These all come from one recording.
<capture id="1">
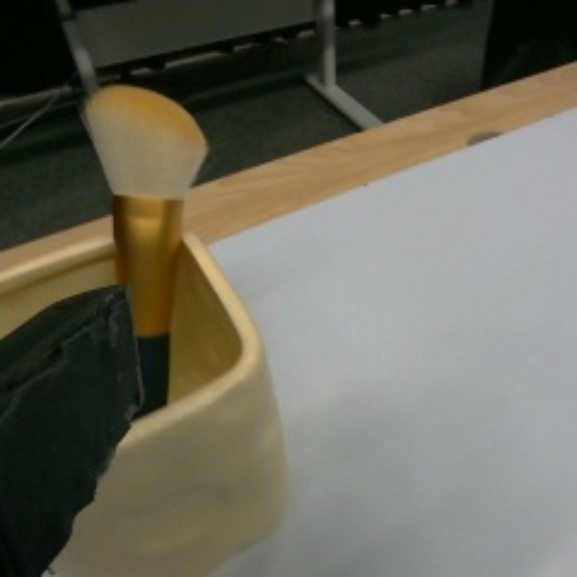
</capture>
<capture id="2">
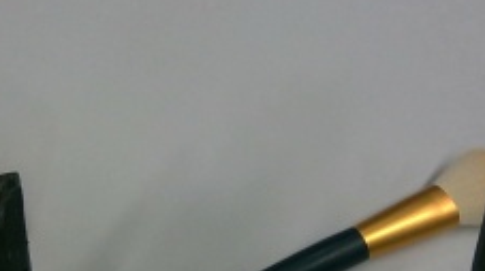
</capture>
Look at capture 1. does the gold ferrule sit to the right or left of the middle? left
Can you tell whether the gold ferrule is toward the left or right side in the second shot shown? right
